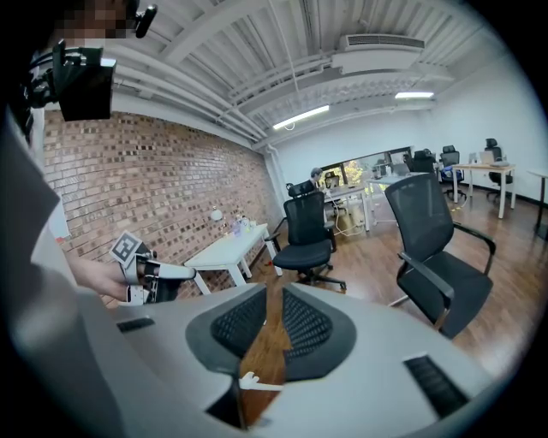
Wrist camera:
### How much distance separates the camera from the point at <288, 103>?
[1] 5.99 m [2] 2.47 m [3] 3.85 m [4] 9.31 m
[2] 2.47 m

### The point at <182, 138> is it farther from camera than the point at <254, 161>?
[1] No [2] Yes
[1] No

### How far off is the point at <192, 232> from whoever took this picture?
[1] 1.26 m [2] 2.77 m
[1] 1.26 m

### Find which of the point at <306, 138> and the point at <296, 99> lies farther from the camera.
[1] the point at <296, 99> [2] the point at <306, 138>
[2] the point at <306, 138>

### The point at <365, 224> — depth?
[1] 2.10 m [2] 3.84 m
[1] 2.10 m

